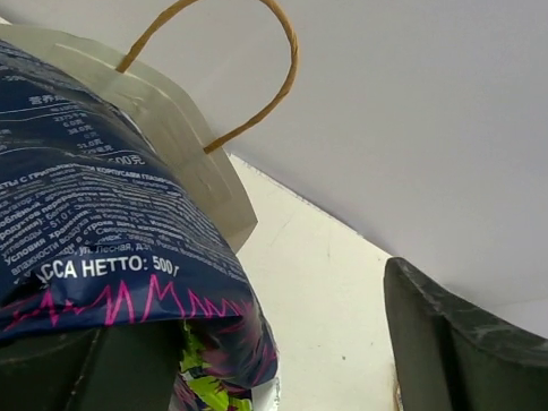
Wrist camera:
> Sideways distance, fingertips to the looped handle at column 129, row 58 in centimeters?
Looks like 9.8 cm left.
> How much reach is still needed along the approach axis to get level with the looped handle at column 129, row 58 in centimeters?
15.4 cm along the approach axis.
